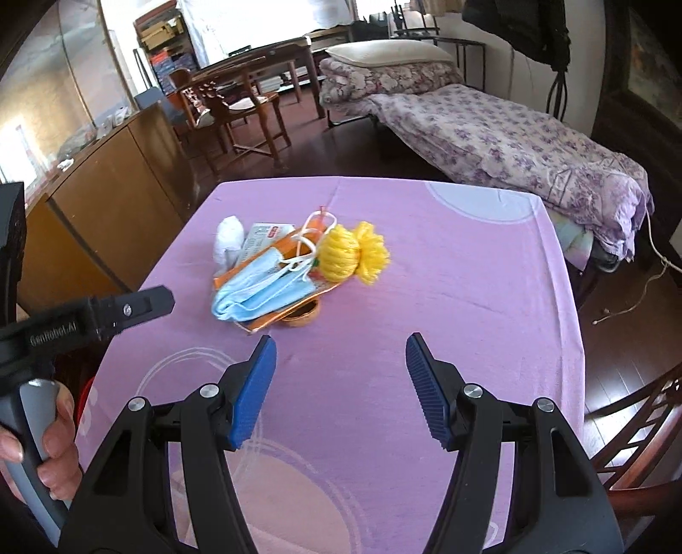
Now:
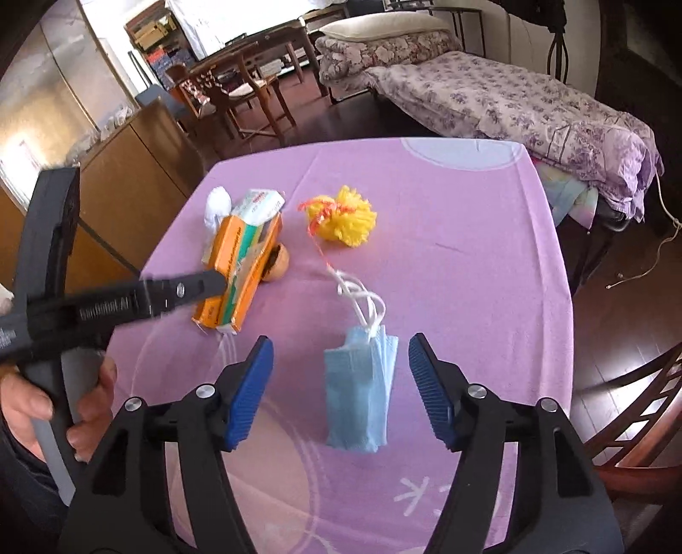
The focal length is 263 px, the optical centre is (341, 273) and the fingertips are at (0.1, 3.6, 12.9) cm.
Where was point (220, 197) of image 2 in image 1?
[232, 229]
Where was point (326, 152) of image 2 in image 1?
[346, 188]
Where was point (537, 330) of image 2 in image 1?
[556, 382]
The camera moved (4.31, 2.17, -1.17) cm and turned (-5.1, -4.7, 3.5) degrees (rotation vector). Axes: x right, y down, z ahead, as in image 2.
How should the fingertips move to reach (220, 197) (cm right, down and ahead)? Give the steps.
Match in image 1: (232, 229)
Lens distortion: too large to triangulate
Depth ≈ 25.9 cm
Right of the camera ≈ -13.3 cm
Down from the camera ≈ -8.3 cm
Offset = (right, down, depth) - fingertips = (-13.3, -8.3, 25.9) - (0.1, 3.6, 12.9) = (-13.4, -11.9, 13.0) cm
Would the fingertips close on that exact spot? no
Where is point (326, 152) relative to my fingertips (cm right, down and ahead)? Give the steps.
Match in image 1: (346, 188)
Lens distortion: small
Corrected for the turn = (346, 188) rotated by (5.1, 4.7, -3.5) degrees = (362, 160)
Parallax in x = 362 - 326 = 36 px
Pixels from centre = 362 - 341 = 21 px
Depth = (focal length × move right - pixels from centre × move ahead) / parallax = (263 × 4.31 - 21 × (-1.17)) / 36 = (1133.53 - (-24.57)) / 36 = 1158.1 / 36 = 32.2 cm
Right of the camera ≈ -2.0 cm
Down from the camera ≈ -16.0 cm
Offset = (right, down, depth) - fingertips = (-2.0, -16.0, 32.2) - (0.1, 3.6, 12.9) = (-2.1, -19.6, 19.3) cm
Would the fingertips close on that exact spot? no
